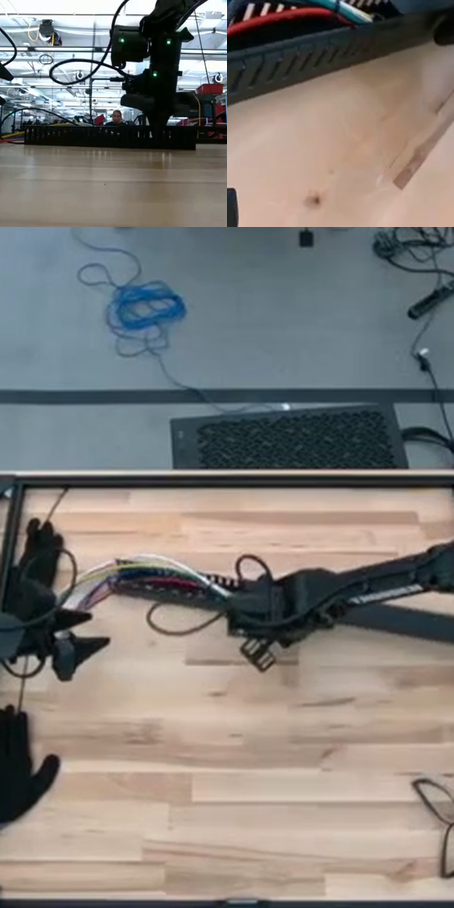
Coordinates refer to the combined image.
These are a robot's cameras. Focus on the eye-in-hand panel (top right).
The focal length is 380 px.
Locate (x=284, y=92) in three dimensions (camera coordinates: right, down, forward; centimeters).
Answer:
(-3.8, -1.4, 26.4)

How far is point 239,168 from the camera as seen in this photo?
214 millimetres

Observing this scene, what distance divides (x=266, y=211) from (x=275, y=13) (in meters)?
0.136

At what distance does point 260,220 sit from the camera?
202mm

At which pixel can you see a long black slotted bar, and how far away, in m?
(251, 57), 0.208 m

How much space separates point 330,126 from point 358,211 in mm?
62

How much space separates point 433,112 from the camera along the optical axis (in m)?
0.332

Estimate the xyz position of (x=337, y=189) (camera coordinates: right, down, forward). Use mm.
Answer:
(-2, 48, 237)

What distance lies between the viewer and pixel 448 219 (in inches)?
10.59

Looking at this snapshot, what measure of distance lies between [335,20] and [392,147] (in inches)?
4.24

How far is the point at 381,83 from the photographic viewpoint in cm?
32.0

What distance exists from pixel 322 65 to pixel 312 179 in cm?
8.5

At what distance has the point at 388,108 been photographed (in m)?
0.306

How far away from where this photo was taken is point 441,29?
0.355 metres

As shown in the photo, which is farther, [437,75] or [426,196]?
[437,75]

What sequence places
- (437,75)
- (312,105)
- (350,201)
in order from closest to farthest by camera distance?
(350,201)
(312,105)
(437,75)

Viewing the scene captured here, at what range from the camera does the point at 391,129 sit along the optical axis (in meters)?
0.294

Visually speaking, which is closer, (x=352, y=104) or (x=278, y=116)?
(x=278, y=116)
